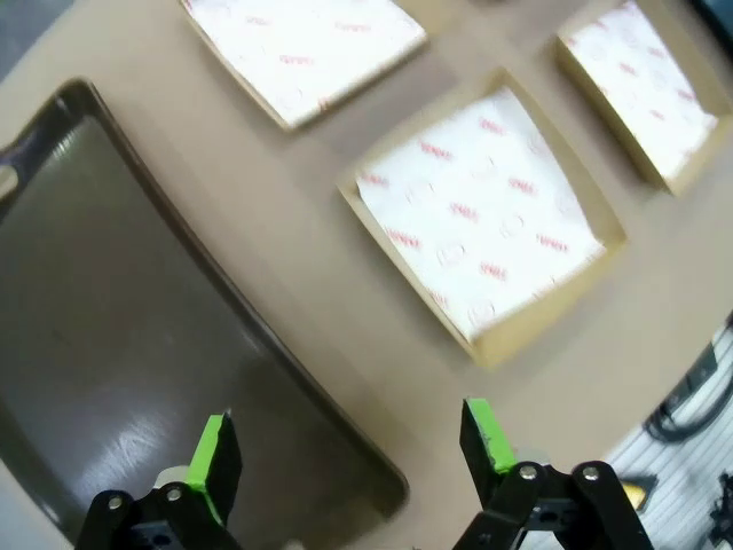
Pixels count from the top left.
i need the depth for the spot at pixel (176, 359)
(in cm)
25.8cm
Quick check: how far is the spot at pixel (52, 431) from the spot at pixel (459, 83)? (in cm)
41.6cm
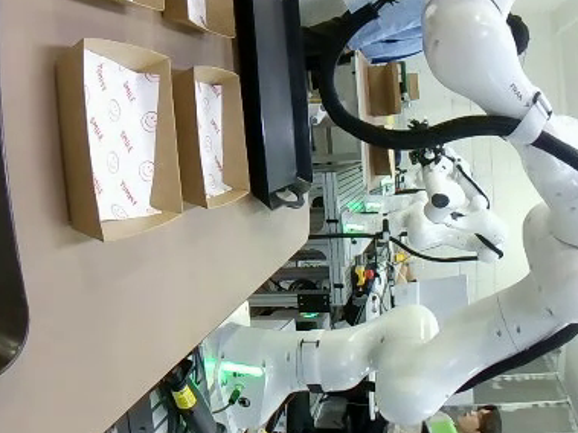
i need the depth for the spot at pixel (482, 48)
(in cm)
50.0cm
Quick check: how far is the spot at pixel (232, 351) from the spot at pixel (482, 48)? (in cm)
68.9cm
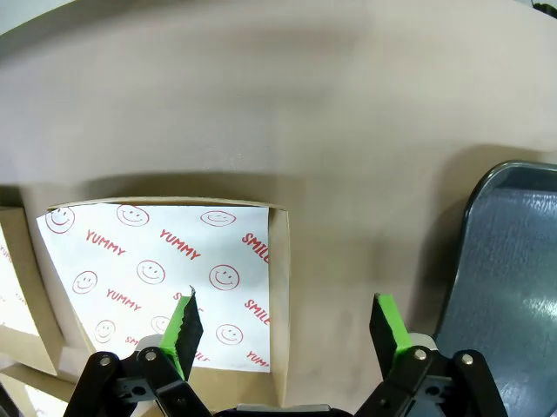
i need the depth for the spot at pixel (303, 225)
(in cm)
16.6cm
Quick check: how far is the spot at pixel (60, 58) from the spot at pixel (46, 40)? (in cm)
2.1cm
